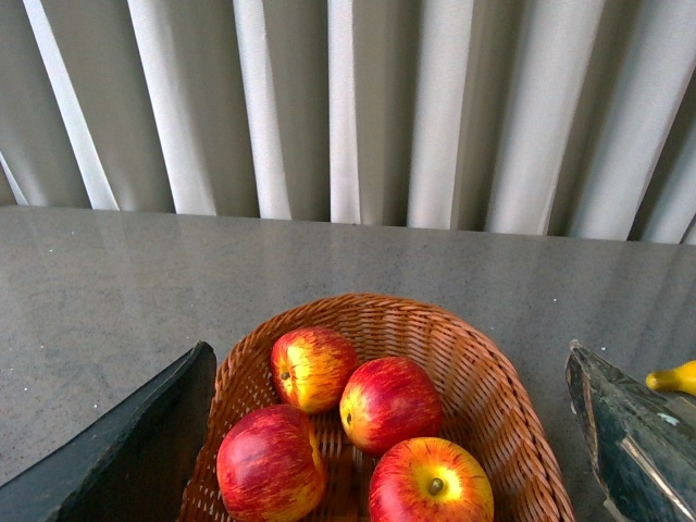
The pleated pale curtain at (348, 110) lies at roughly 0.591 m from the camera.
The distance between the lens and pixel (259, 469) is 0.246 m.
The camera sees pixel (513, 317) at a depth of 0.506 m.
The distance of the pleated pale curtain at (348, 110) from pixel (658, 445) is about 0.576 m.
